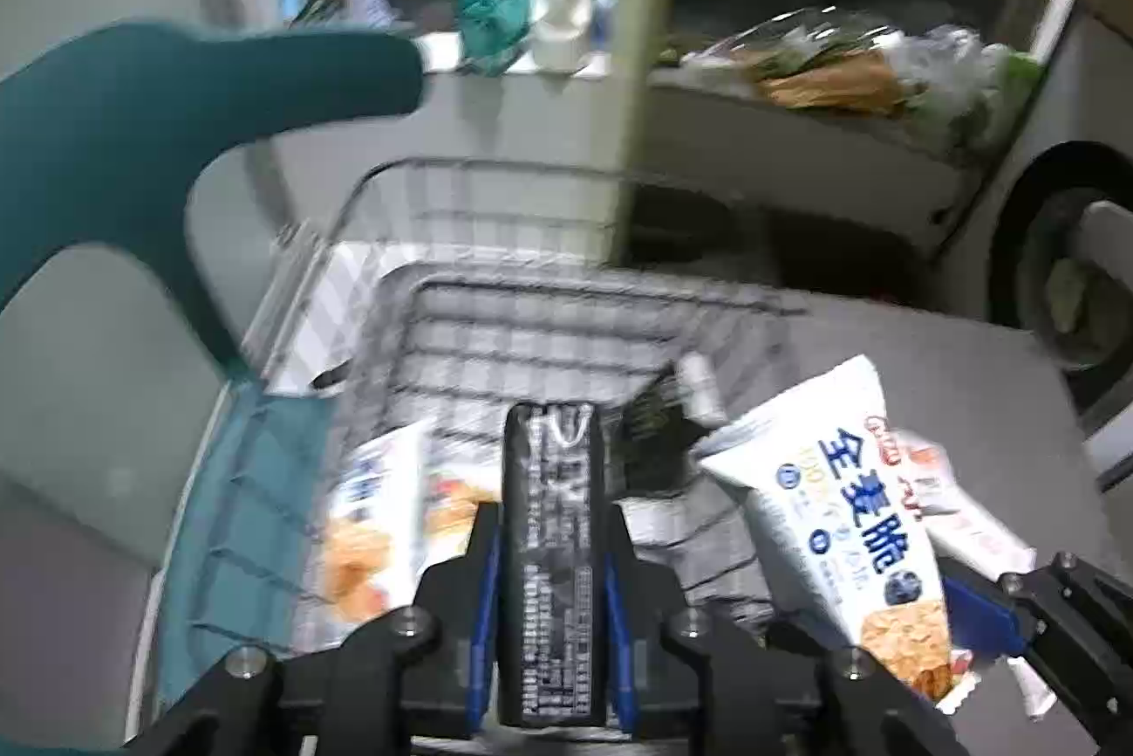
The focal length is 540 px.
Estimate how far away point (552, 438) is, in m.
0.10
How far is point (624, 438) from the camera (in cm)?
29.6
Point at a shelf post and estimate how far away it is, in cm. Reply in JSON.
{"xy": [636, 19], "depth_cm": 33.6}
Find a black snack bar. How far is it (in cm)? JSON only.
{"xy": [553, 570], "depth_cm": 8.9}
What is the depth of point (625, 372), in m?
0.34
